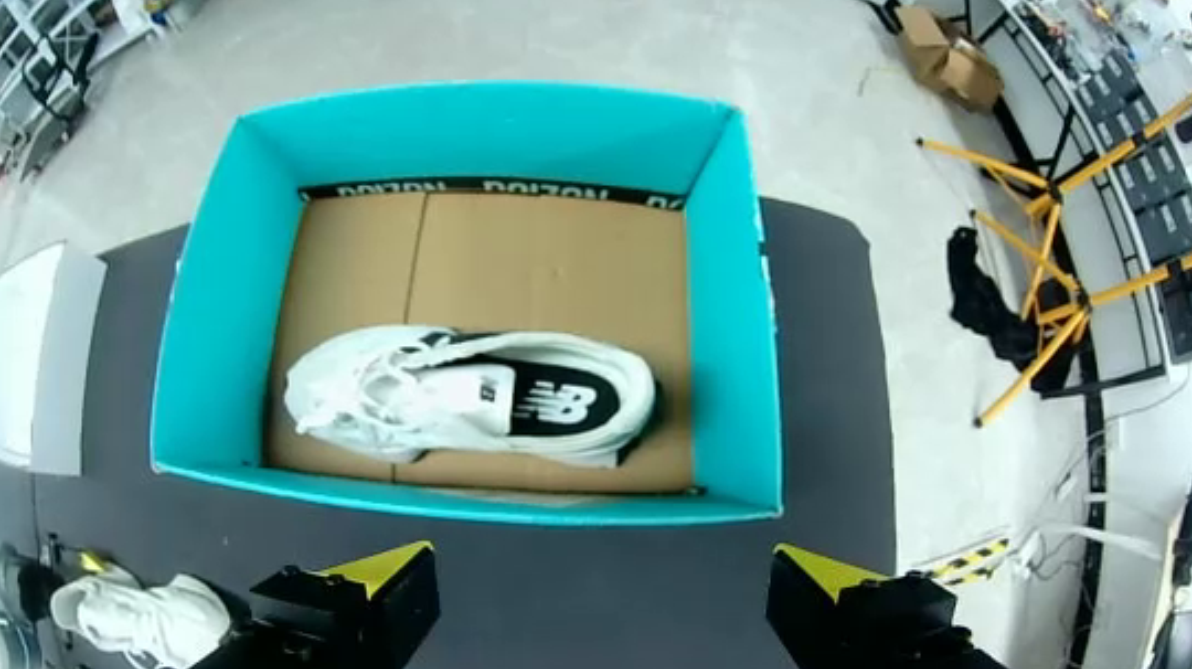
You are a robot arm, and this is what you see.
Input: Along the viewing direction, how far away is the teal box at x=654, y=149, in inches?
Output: approx. 13.5 in
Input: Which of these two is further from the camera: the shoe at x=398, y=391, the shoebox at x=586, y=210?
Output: the shoebox
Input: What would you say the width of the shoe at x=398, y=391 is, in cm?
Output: approx. 7.6 cm
